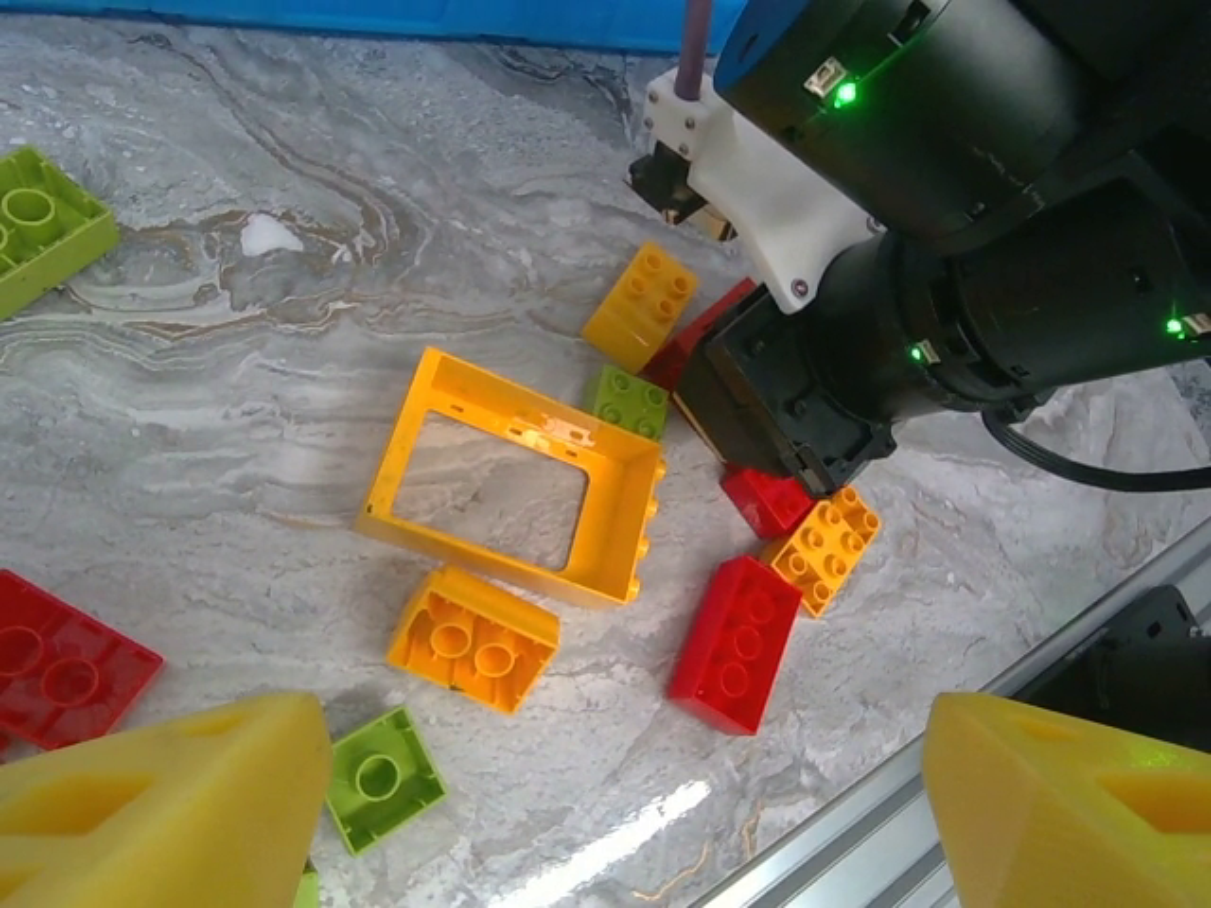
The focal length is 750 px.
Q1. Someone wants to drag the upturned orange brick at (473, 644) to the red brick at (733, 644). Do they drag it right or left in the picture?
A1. right

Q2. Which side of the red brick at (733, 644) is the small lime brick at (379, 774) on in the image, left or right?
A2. left

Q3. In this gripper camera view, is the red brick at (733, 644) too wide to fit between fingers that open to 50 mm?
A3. no

